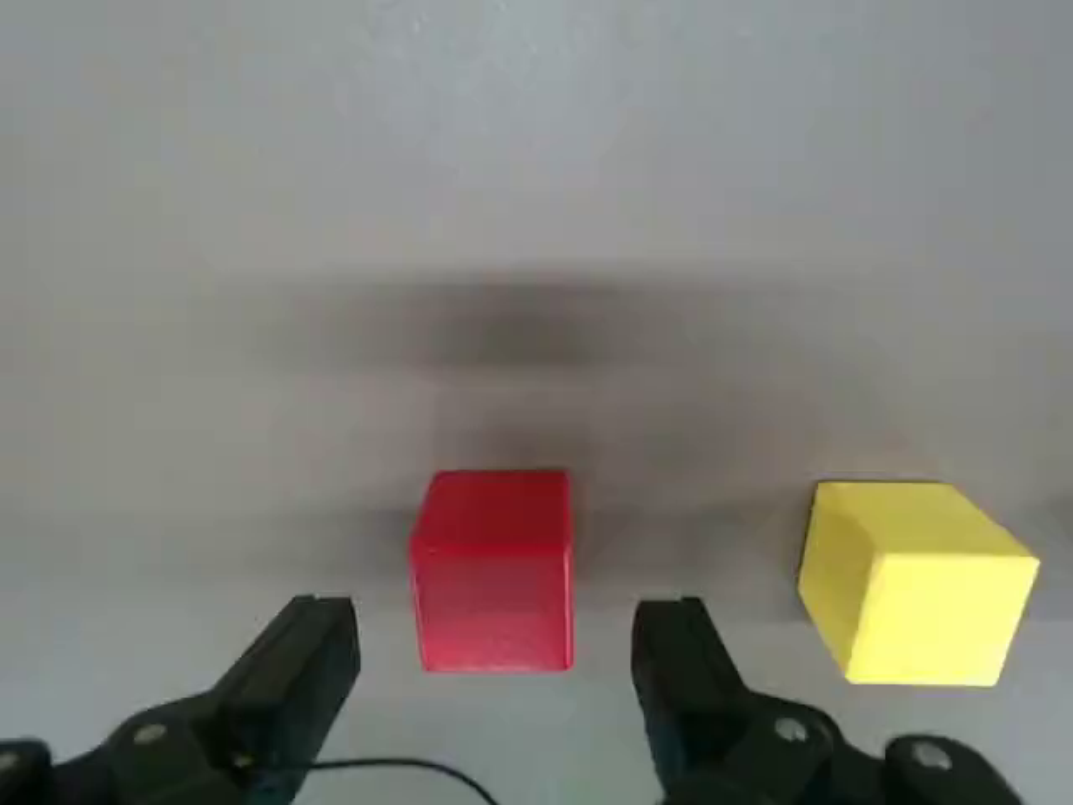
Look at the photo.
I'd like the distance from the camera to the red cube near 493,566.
7.3 inches.
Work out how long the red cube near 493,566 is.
2.6 inches.
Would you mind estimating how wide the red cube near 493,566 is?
1.8 inches.
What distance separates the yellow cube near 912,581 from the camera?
7.5 inches.
